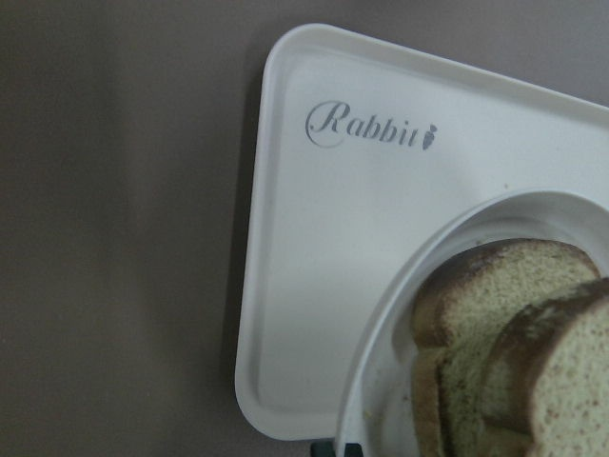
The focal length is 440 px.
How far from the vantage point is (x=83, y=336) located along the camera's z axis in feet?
0.697

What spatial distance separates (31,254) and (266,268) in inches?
4.44

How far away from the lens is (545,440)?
127 millimetres

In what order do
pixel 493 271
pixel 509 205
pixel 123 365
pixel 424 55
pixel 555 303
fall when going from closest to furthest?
pixel 555 303 < pixel 493 271 < pixel 509 205 < pixel 123 365 < pixel 424 55

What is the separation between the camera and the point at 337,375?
258 millimetres

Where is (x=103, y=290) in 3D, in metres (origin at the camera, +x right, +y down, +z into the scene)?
(-0.098, 0.029, 0.215)

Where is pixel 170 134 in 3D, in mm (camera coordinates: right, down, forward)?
(-68, -49, 226)

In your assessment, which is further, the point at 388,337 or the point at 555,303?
the point at 388,337

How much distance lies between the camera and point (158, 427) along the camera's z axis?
225 mm

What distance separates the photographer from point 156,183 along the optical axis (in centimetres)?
22.3

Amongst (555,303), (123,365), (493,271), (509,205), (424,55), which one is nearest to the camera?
(555,303)

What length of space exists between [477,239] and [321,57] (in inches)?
5.33

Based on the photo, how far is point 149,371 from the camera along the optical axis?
22.3cm

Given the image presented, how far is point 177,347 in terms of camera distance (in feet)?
0.747

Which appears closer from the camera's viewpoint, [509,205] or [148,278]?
[509,205]

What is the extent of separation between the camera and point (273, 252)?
0.244m

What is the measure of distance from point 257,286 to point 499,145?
0.620 ft

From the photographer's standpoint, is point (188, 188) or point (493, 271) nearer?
point (493, 271)

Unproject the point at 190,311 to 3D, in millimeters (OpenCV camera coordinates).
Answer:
(-59, 42, 230)

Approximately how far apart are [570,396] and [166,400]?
0.594 ft

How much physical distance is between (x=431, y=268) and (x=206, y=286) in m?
0.116

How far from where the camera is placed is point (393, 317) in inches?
7.07

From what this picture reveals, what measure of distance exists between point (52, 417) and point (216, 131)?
160mm
